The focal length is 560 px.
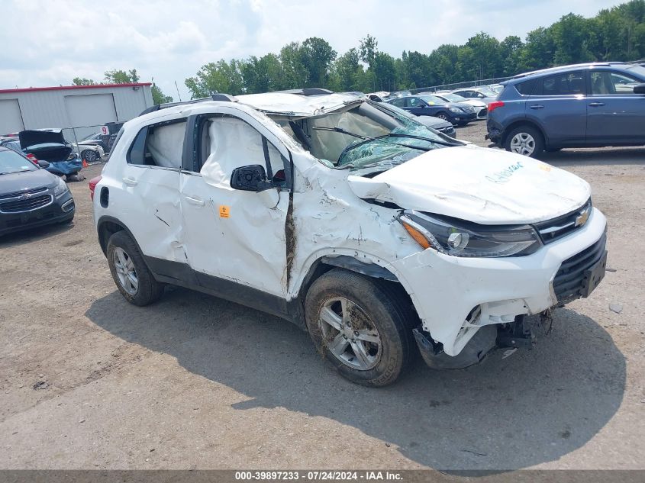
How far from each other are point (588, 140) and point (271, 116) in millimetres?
8235

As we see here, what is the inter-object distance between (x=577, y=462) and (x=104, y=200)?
4775 mm

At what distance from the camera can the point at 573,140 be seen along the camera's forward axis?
10680mm

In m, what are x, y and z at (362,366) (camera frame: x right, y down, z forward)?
(0.27, 0.86, 3.85)

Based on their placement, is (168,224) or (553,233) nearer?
(553,233)

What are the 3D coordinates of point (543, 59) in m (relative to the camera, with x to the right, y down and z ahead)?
(30.83, -25.41, 77.81)

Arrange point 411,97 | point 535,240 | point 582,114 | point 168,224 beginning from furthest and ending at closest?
point 411,97
point 582,114
point 168,224
point 535,240

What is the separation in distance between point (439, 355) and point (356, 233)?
2.98 feet

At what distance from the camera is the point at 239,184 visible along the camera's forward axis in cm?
396

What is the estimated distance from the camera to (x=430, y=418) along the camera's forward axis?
3.49 m

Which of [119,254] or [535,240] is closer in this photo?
[535,240]

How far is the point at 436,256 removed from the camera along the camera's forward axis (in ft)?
10.6

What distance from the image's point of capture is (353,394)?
3842mm

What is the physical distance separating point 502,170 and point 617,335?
1.54 metres

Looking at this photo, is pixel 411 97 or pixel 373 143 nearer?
pixel 373 143

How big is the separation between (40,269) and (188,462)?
5.57m

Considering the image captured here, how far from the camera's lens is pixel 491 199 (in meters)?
3.44

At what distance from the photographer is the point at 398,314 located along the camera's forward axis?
3.52m

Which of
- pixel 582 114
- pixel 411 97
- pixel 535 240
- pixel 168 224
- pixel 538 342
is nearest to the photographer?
pixel 535 240

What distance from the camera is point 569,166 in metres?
10.6

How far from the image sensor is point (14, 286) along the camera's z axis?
23.7ft

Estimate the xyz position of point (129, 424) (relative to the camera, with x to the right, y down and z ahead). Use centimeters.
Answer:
(-132, 125, 382)

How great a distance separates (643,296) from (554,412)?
6.48 ft
